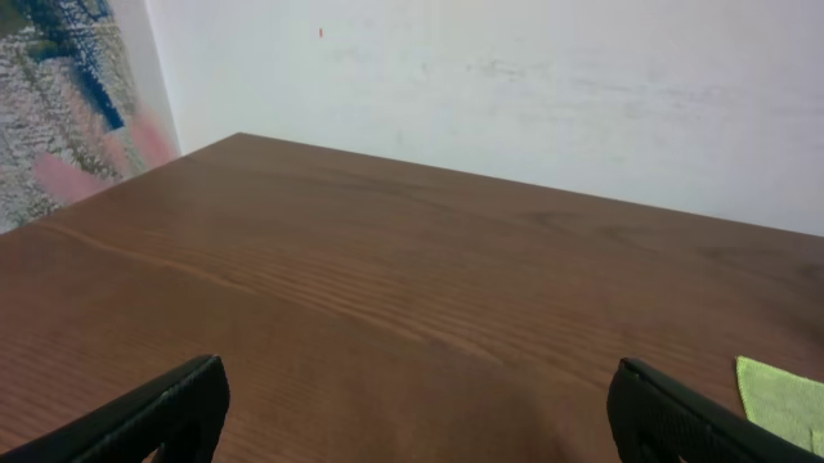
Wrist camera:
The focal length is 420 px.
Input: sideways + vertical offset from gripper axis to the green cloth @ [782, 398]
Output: 268 mm to the right, then 170 mm down
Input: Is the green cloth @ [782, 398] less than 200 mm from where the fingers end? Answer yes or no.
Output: no
